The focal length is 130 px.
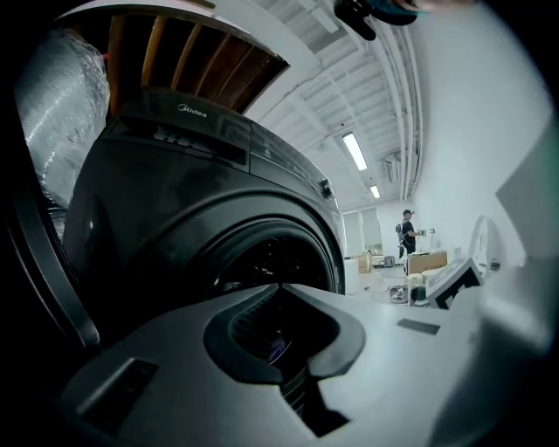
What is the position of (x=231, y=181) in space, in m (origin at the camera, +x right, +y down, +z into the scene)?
(-0.057, -0.051, 0.159)

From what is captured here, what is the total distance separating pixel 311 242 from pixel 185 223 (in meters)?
0.231

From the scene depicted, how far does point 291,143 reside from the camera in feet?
7.625

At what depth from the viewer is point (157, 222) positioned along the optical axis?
0.097m

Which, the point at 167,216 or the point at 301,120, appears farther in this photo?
the point at 301,120

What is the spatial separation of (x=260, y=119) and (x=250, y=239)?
2.019 metres

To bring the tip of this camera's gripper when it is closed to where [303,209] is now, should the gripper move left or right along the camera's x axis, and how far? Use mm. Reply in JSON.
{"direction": "right", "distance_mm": 46}

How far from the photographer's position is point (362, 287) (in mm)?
2392

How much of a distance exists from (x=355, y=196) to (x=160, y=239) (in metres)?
5.410

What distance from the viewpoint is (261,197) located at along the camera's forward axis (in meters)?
0.196

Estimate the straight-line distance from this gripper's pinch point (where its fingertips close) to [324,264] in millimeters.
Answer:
230

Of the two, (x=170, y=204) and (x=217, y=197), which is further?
(x=217, y=197)

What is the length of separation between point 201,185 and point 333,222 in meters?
0.325

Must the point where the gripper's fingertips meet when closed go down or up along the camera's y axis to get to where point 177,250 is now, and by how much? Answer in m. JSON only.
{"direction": "up", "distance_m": 0.025}

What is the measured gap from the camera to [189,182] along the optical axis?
0.124 meters

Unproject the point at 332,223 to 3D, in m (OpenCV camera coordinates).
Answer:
(0.148, 0.005, 0.341)

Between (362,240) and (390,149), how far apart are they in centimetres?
374.1

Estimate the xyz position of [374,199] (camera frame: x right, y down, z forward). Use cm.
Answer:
(390.9, -88.5, 459.7)

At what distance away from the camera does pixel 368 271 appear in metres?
3.716

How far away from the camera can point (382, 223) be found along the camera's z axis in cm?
443.5

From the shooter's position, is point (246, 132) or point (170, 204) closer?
point (170, 204)

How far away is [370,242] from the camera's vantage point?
468.5 centimetres

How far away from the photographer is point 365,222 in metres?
4.924

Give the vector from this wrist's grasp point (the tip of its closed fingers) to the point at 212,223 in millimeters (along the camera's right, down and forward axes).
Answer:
(-81, -50, 30)

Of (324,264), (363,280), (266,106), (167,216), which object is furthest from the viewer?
(363,280)

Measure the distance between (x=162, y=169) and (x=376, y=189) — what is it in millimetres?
4579

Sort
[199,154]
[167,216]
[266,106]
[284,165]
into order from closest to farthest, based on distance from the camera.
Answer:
[167,216] < [199,154] < [284,165] < [266,106]
